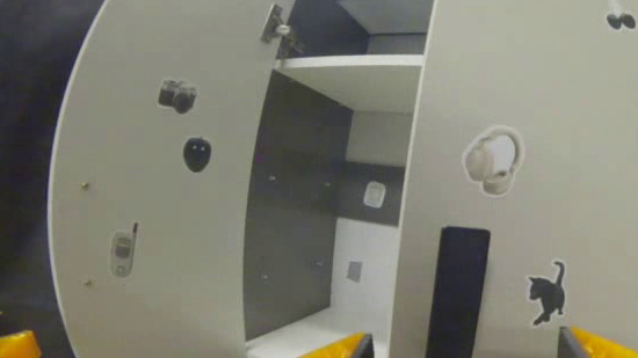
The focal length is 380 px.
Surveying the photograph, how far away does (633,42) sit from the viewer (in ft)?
0.68

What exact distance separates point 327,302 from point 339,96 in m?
0.44

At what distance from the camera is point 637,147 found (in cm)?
20.9

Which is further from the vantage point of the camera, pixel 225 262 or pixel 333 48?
pixel 333 48

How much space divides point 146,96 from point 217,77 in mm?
96

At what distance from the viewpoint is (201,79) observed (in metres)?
0.37

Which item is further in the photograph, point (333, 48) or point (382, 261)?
point (382, 261)

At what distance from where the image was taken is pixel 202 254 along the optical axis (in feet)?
1.31

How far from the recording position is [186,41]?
337 mm

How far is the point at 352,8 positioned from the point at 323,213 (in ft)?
1.32

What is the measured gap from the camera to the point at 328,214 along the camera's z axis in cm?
69.1

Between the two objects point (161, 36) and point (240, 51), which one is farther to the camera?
point (240, 51)

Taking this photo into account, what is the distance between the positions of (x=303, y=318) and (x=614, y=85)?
60.6cm

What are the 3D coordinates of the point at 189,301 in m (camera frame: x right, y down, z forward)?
(-0.155, 0.147, 0.381)

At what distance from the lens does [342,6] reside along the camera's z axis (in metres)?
0.56

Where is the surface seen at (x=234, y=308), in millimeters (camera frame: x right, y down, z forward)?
(-119, 181, 448)

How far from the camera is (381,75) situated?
17.43 inches

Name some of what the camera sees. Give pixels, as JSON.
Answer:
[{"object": "black handle", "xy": [455, 318]}]
